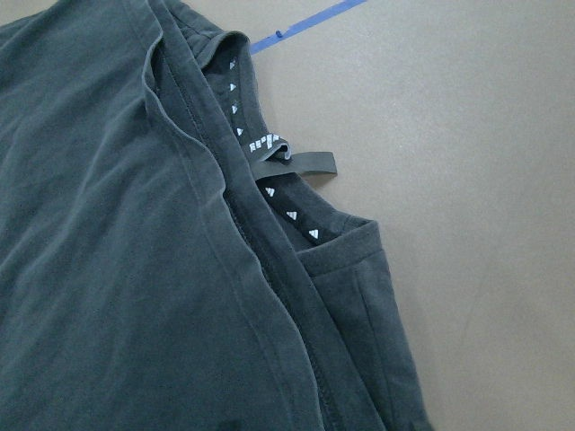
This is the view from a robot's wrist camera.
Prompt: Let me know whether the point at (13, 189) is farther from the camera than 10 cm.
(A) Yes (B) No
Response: (A) Yes

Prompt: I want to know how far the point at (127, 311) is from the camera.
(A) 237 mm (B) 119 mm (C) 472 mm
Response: (A) 237 mm

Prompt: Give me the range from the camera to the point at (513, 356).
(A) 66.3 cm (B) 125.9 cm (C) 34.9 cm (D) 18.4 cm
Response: (D) 18.4 cm

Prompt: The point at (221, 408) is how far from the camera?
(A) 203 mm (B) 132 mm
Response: (A) 203 mm

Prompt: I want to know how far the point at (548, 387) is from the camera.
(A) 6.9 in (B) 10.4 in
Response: (A) 6.9 in

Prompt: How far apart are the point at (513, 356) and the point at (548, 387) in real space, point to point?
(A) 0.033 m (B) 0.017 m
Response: (B) 0.017 m

